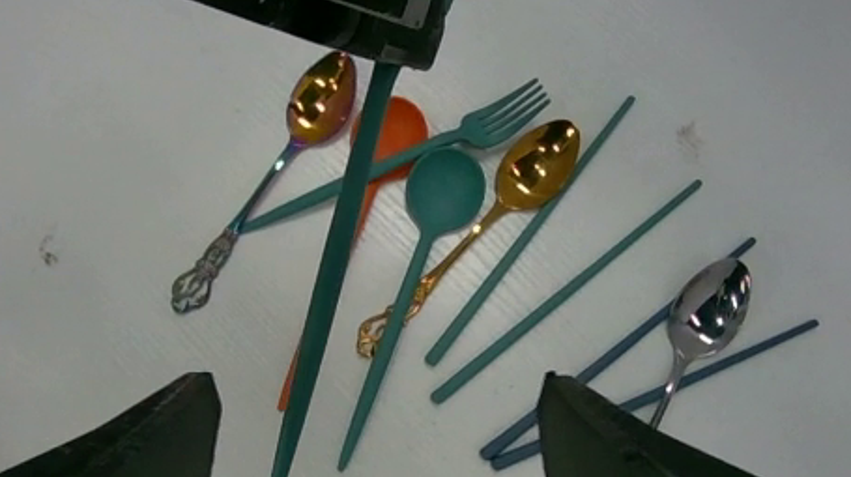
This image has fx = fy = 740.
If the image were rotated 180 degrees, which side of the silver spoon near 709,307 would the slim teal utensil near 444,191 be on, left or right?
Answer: Right.
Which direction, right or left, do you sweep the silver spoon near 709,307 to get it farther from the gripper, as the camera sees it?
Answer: Right.
